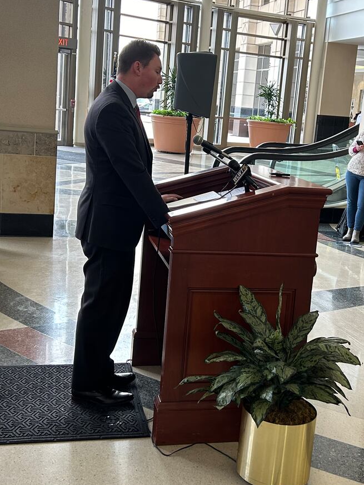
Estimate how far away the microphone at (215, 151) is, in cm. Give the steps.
Edges: (193, 138), (239, 170)
True size across the line of sight ≈ 26.7 cm
Size in the image = sqrt((239 - 193)^2 + (170 - 138)^2) = 56 px
Focal length ≈ 620 px
Distance = focal length * true size / size in the image = 620 * 26.7 / 56 = 295.6 cm
